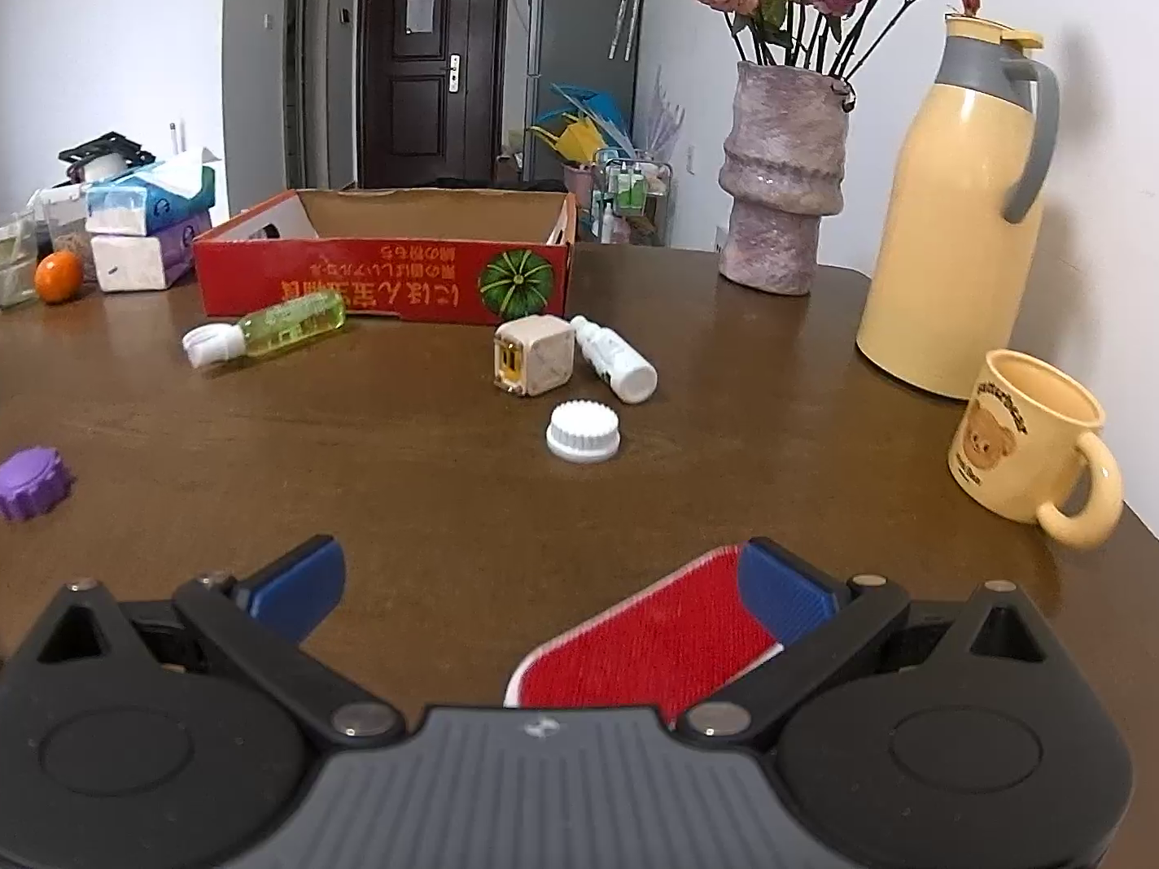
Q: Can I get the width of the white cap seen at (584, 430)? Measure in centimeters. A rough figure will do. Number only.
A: 4
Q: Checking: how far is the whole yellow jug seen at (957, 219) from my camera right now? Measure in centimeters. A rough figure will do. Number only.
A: 37
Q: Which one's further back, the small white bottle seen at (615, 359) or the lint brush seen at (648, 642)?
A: small white bottle
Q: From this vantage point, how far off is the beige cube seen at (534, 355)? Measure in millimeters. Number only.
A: 382
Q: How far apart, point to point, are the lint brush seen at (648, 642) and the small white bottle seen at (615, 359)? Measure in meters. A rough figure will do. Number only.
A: 0.23
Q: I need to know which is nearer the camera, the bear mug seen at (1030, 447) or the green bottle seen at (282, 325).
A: bear mug
